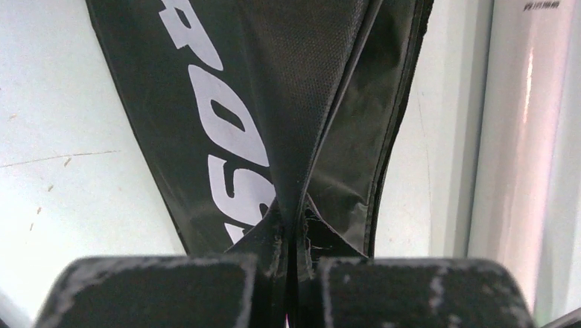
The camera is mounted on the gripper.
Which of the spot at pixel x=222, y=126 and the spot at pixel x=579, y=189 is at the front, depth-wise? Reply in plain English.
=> The spot at pixel x=222, y=126 is closest.
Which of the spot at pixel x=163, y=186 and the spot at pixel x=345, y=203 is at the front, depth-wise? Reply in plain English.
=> The spot at pixel x=163, y=186 is closest.
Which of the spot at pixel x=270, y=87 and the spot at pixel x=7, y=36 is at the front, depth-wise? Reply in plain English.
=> The spot at pixel x=270, y=87 is closest.
